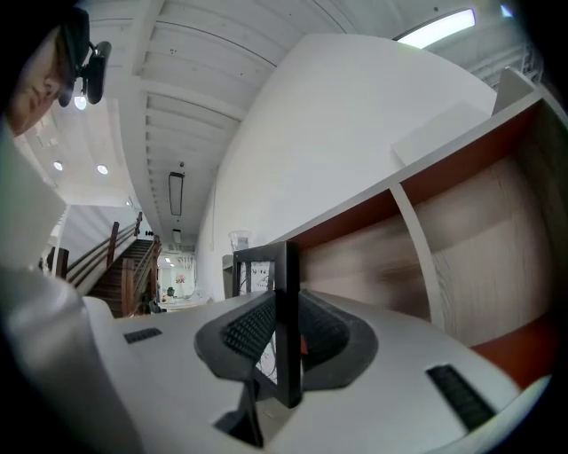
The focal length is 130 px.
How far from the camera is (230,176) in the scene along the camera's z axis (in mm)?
1134

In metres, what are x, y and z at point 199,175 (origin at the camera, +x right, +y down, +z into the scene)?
(-1.439, -0.835, 1.892)

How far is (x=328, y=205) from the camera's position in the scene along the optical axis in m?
0.316

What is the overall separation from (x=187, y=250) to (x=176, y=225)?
177.0 cm

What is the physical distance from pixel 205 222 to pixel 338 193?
8.218 feet

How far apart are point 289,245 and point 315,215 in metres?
0.249

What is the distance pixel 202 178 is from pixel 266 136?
74.38 inches

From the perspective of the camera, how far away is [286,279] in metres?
0.106

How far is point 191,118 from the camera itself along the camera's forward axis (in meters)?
1.090

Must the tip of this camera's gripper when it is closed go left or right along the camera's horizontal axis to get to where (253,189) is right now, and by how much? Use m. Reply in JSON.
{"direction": "left", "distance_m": 0.169}

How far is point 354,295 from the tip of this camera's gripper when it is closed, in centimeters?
22.2

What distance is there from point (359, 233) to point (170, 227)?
4511mm

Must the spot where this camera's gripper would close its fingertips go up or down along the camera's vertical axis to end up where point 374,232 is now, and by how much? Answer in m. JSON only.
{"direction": "up", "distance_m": 0.040}

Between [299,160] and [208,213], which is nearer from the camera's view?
[299,160]

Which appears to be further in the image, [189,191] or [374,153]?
[189,191]

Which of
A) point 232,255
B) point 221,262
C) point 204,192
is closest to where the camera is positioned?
point 232,255

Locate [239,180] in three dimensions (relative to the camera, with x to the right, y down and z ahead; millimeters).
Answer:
(-342, -326, 900)

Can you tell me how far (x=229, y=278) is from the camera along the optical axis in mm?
521

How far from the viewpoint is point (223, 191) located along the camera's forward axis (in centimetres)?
128.9

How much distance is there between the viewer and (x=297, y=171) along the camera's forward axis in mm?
418

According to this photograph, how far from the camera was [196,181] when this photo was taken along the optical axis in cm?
199.3

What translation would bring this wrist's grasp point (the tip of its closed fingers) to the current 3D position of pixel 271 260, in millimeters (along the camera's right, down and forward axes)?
(-7, -22, 12)

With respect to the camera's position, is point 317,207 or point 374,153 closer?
point 374,153

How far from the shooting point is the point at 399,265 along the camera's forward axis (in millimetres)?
188

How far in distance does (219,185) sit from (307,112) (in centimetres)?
141.5

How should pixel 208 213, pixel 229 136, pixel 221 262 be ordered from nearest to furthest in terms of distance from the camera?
pixel 221 262 < pixel 229 136 < pixel 208 213

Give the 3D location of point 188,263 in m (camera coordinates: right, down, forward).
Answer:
(-3.834, 1.476, 4.437)
